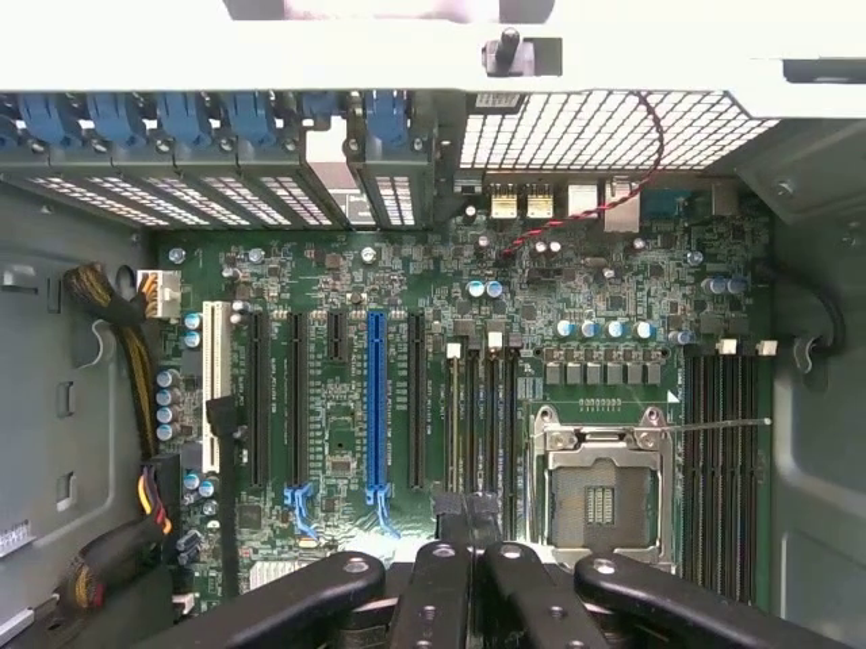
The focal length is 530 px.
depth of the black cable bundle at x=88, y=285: around 210 mm
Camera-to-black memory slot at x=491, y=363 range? around 273 mm
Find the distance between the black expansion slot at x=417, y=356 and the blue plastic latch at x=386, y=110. around 140 mm
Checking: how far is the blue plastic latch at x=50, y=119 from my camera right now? around 155 mm
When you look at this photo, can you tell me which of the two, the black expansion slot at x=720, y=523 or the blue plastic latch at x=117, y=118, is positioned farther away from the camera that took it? the black expansion slot
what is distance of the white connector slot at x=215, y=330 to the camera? around 264 mm
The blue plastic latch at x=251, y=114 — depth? around 155 mm
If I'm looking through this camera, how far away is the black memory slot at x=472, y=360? around 271 mm
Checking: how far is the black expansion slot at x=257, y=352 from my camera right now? around 269 mm
